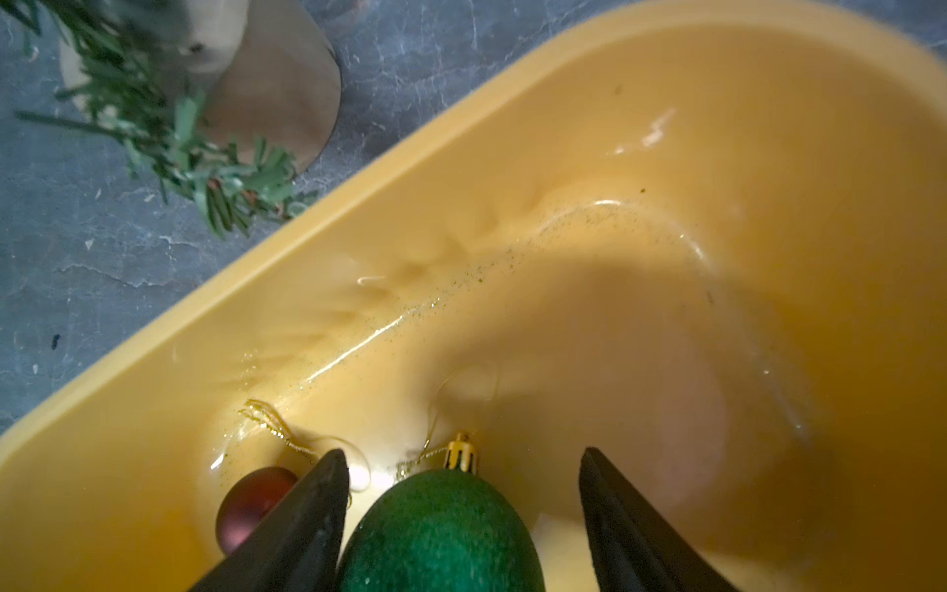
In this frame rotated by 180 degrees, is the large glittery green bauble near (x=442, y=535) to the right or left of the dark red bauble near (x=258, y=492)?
Left

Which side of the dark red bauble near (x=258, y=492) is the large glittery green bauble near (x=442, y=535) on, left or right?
Right

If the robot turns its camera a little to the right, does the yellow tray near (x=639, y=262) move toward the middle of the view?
Yes

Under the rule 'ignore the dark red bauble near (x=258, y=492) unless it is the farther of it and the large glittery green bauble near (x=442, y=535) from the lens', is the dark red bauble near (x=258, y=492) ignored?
No

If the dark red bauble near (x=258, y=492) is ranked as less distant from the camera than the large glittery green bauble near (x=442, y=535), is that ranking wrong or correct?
Wrong

